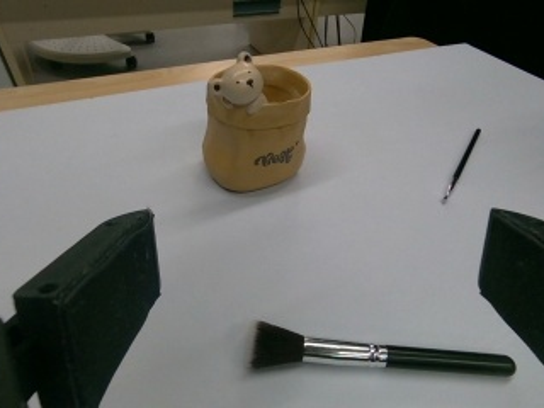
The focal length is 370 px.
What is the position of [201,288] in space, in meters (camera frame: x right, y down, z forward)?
(-0.044, 0.053, 0.233)

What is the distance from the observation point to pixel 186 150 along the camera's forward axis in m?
0.34

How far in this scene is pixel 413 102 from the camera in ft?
1.46

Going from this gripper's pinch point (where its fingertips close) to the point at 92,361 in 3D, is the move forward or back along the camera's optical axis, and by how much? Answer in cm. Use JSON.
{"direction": "back", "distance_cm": 4.6}

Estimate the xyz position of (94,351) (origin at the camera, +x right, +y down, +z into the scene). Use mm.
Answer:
(-32, 27, 67)

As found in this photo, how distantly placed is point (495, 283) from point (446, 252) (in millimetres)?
201

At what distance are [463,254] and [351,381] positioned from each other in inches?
5.37

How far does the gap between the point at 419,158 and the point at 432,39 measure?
1.29 meters

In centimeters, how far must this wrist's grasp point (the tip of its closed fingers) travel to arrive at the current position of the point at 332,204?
19.0

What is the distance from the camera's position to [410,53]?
1.866 feet

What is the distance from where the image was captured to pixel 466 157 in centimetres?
36.0

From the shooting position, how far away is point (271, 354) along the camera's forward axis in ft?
0.65

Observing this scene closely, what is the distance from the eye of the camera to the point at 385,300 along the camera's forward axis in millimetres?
236

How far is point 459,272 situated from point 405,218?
58mm

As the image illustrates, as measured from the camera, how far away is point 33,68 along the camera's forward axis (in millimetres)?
1717

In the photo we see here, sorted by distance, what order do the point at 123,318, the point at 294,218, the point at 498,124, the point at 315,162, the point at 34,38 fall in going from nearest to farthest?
1. the point at 123,318
2. the point at 294,218
3. the point at 315,162
4. the point at 498,124
5. the point at 34,38

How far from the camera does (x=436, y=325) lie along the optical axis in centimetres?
22.5

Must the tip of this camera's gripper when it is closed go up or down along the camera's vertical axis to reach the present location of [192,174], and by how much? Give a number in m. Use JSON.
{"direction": "up", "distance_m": 0.033}

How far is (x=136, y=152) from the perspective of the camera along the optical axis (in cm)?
33.3

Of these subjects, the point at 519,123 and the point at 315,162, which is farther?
the point at 519,123

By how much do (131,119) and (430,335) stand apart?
32.4 cm

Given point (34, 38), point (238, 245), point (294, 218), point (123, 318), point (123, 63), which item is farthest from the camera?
point (123, 63)

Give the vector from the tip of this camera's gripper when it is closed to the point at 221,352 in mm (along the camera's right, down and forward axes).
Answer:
(-40, 75, 91)

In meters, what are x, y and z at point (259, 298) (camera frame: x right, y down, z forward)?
(-0.008, 0.059, 0.230)

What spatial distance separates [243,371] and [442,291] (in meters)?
0.14

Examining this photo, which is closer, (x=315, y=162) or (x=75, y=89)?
(x=315, y=162)
